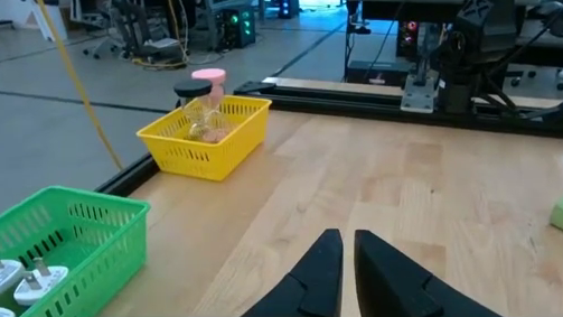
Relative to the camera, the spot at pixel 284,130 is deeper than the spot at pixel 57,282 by 29.3 cm.
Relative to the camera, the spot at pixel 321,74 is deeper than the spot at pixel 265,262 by 280.2 cm.
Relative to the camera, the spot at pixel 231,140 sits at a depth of 43.1 cm.
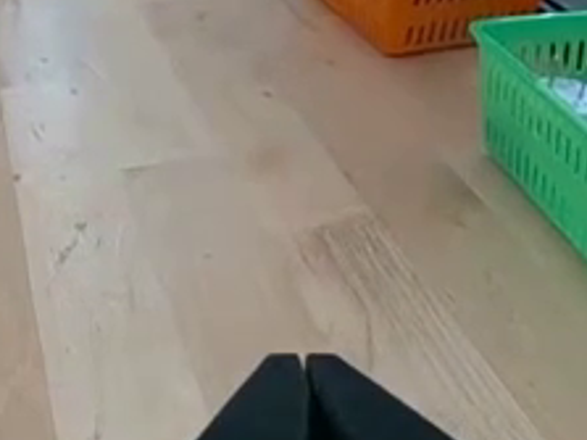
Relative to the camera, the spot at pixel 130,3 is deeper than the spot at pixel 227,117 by 12.3 cm.
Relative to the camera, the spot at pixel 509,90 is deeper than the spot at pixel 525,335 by 6.2 cm.
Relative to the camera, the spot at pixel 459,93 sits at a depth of 44.8 cm.
